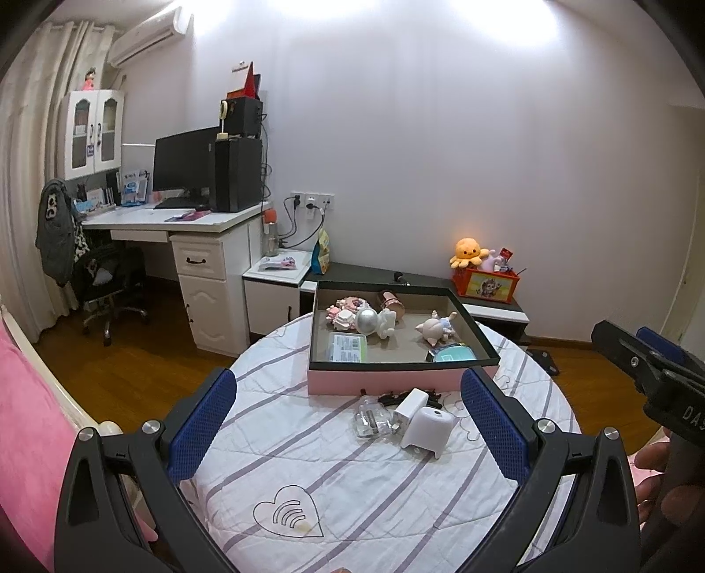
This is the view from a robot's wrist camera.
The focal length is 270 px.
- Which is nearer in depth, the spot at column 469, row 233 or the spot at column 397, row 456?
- The spot at column 397, row 456
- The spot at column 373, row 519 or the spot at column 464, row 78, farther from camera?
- The spot at column 464, row 78
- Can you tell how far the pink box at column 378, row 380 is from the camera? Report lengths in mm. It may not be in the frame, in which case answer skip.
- 345 millimeters
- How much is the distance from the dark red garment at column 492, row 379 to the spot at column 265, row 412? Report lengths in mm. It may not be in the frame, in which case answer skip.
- skip
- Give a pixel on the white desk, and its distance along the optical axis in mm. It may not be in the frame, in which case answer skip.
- column 134, row 217, 1184 millimeters
